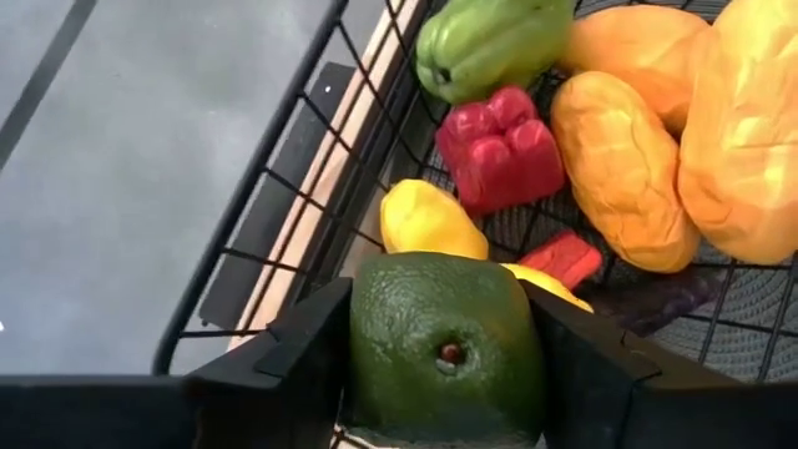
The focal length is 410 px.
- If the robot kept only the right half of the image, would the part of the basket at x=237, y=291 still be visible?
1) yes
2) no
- 2
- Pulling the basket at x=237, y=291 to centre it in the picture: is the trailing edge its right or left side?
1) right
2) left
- 2
